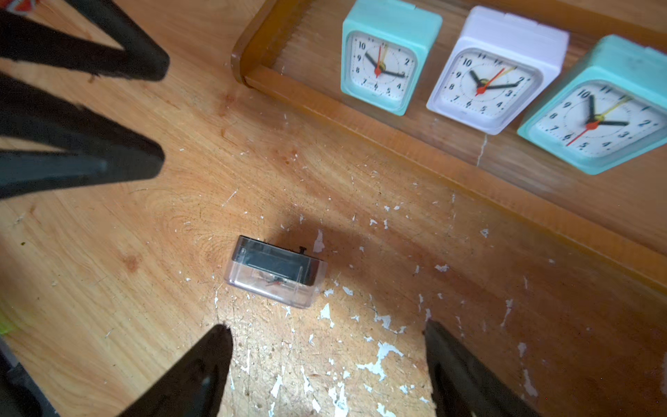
> Working leftmost-first in the camera view, which should be grasped before the other, the white dial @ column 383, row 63 or the white square clock @ column 508, row 54?
(A) the white square clock
(B) the white dial
B
> If the white dial and the white square clock @ column 508, row 54 swapped places, which one would move leftward in the picture, the white square clock @ column 508, row 54 or the white dial?
(A) the white dial
(B) the white square clock
B
